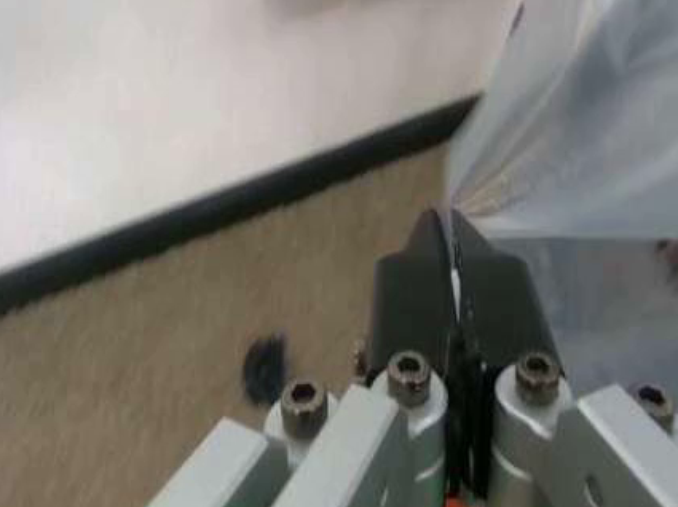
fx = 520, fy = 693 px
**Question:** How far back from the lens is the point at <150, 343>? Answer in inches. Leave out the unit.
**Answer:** 21.4

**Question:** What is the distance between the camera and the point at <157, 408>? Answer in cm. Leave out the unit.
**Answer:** 52.3

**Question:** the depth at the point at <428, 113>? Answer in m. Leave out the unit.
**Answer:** 0.581

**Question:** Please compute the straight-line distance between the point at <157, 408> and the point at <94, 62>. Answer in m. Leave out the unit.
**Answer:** 0.258

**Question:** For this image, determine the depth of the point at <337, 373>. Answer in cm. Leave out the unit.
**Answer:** 53.9

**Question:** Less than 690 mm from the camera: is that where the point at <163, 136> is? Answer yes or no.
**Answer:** Yes.

